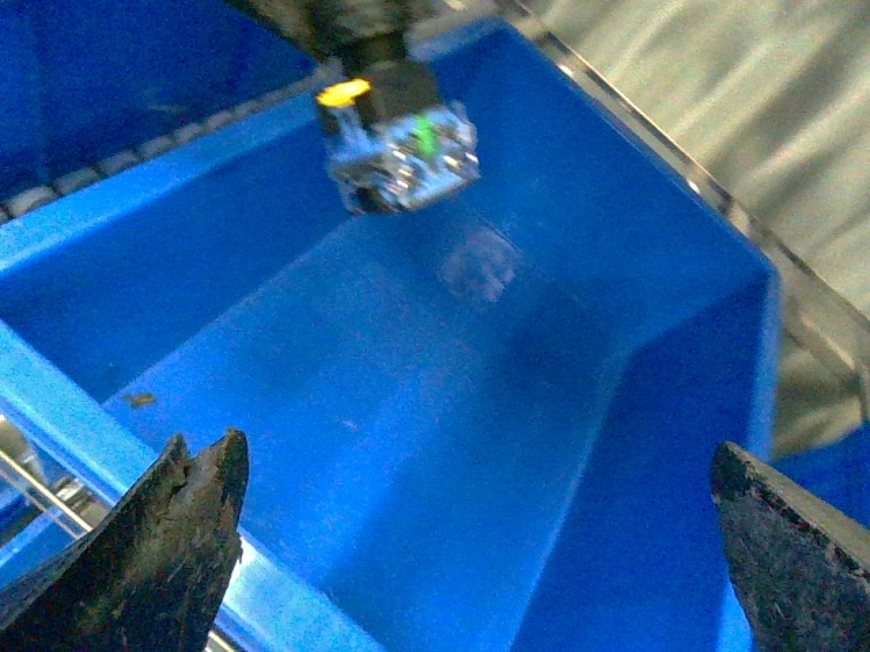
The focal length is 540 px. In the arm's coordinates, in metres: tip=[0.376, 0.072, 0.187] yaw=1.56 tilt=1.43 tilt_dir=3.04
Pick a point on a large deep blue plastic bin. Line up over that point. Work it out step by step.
Large deep blue plastic bin: at (484, 387)
Where the gripper would land: (259, 645)
Gap right in the image ≈ 0.178 m
Gap up in the image ≈ 0.287 m
Image right, in the arm's axes = (cos(yaw), sin(yaw)) = (cos(1.56), sin(1.56)) = (0.011, 1.000)
Image up, in the arm's axes = (-sin(yaw), cos(yaw)) = (-1.000, 0.011)
Move = gap right × image right + gap up × image up = 0.178 × (0.011, 1.000) + 0.287 × (-1.000, 0.011) = (-0.285, 0.181) m
Target = tip + move = (0.376, 0.072) + (-0.285, 0.181) = (0.091, 0.253) m
Distance to move = √((-0.285)² + 0.181²) = 0.338 m
Lined up already (within 0.02 m)? 0.338 ≥ 0.02, so no
